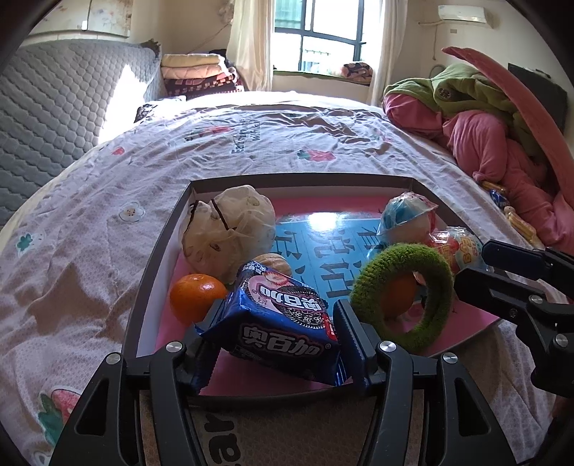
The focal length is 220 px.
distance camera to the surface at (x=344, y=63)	1.988m
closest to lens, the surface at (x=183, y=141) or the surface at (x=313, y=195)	the surface at (x=313, y=195)
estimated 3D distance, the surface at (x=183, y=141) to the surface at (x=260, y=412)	0.494m
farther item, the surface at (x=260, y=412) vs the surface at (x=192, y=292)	the surface at (x=192, y=292)
